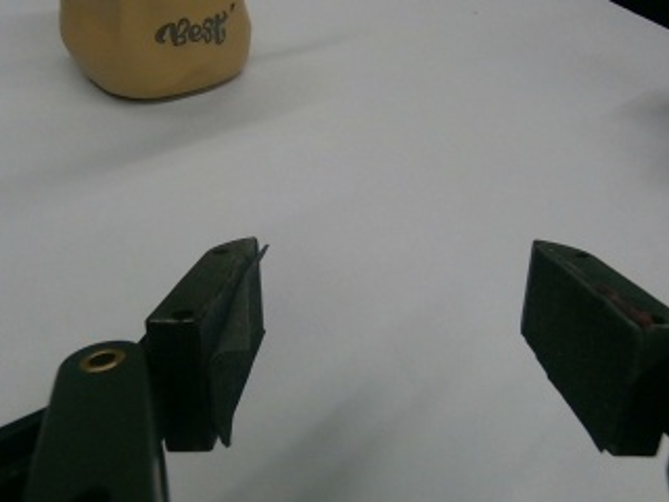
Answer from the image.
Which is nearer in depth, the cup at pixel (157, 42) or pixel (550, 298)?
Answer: Pixel (550, 298).
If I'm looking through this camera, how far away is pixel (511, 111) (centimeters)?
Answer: 27.2 cm.
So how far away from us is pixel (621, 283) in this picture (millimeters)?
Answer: 77 mm.
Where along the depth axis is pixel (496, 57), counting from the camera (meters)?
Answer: 0.316 m.
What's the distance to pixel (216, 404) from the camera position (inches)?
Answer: 2.9 in.
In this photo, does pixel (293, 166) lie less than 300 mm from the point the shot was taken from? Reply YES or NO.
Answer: YES.
